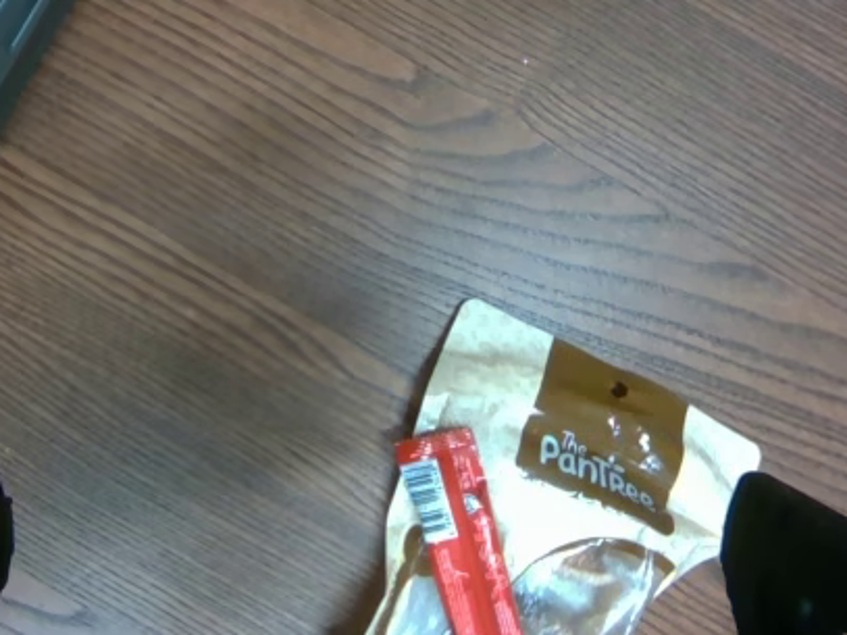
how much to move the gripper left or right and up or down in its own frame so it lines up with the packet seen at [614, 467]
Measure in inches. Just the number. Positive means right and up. [4.3, -5.0]
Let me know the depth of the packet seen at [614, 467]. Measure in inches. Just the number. 11.2
